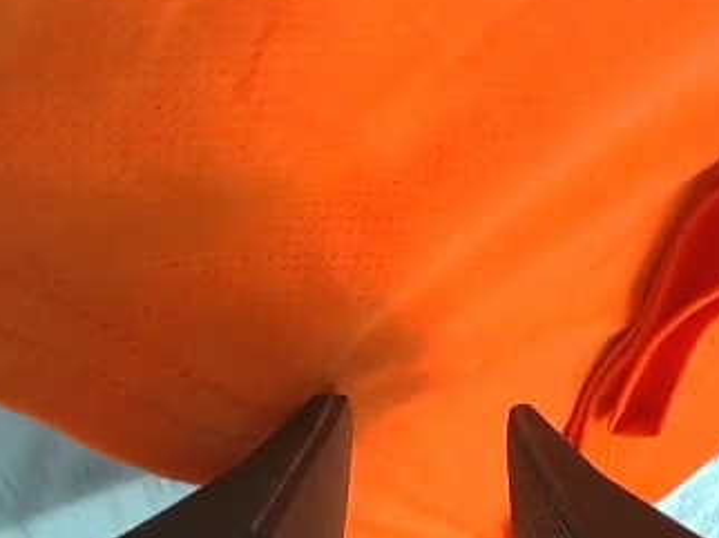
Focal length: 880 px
Looking at the image, how far left or right of the fingertips is the orange cloth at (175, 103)?
[A] 25 millimeters to the left
[B] 25 millimeters to the right
Answer: [A] 25 millimeters to the left
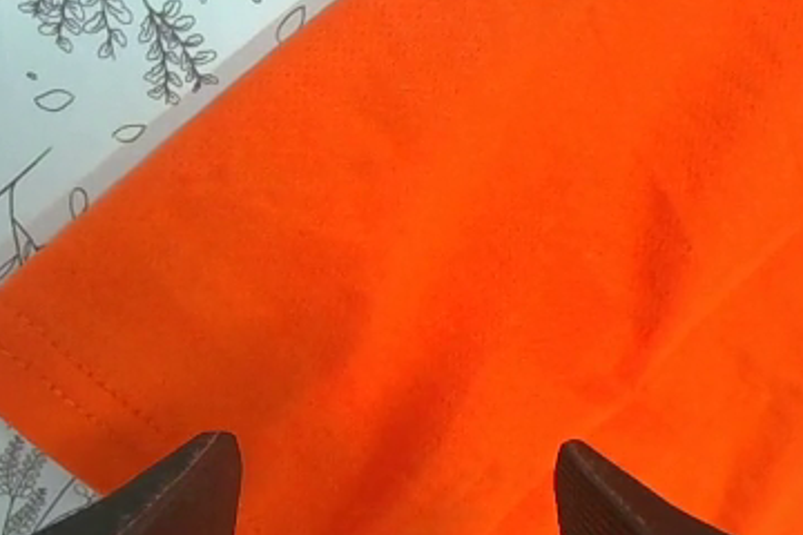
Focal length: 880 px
Looking at the image, how far left or right of the fingertips is the orange cloth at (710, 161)?
[A] 77 millimeters to the left
[B] 77 millimeters to the right
Answer: [B] 77 millimeters to the right
